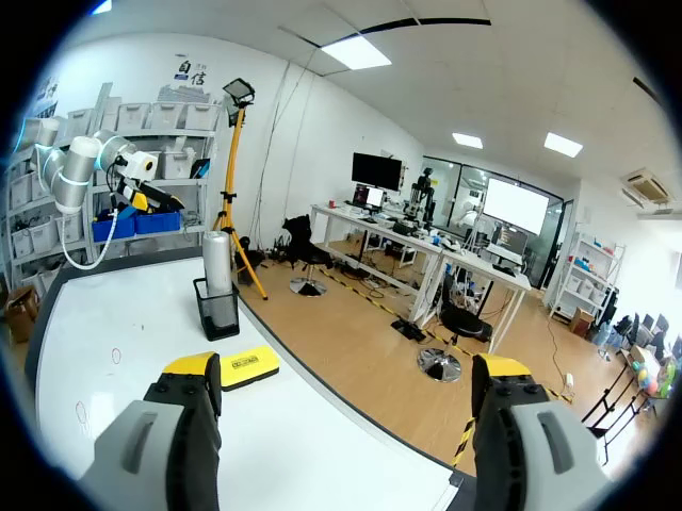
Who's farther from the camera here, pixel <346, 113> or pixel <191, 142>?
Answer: pixel <346, 113>
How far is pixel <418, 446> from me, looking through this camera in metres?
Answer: 0.83
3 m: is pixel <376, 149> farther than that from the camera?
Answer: Yep.
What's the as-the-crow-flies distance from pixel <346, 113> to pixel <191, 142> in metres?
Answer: 2.45
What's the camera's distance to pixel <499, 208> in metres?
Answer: 1.65
